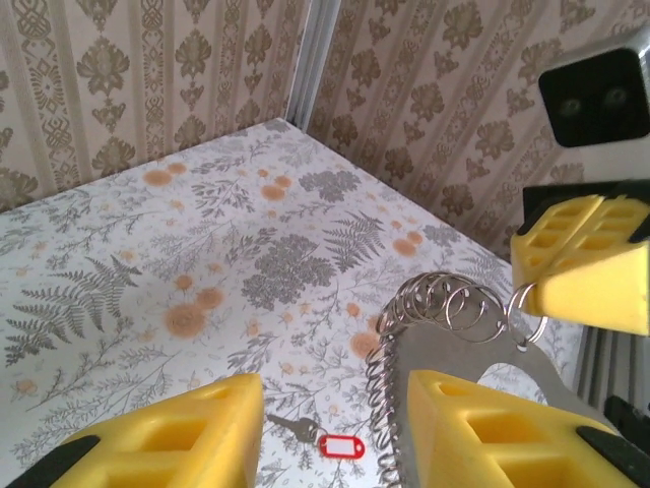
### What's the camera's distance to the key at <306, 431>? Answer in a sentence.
The key at <306, 431> is at a depth of 40 centimeters.

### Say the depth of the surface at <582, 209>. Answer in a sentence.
The surface at <582, 209> is at a depth of 17 centimeters.

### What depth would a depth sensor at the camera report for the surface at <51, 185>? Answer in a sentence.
The surface at <51, 185> sits 53 centimeters from the camera.

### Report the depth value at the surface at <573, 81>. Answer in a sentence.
The range from the camera to the surface at <573, 81> is 18 centimeters.

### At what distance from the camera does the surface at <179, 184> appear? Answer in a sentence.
The distance between the camera and the surface at <179, 184> comes out to 62 centimeters.

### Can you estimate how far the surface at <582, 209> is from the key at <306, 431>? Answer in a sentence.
As the crow flies, the key at <306, 431> to the surface at <582, 209> is 34 centimeters.

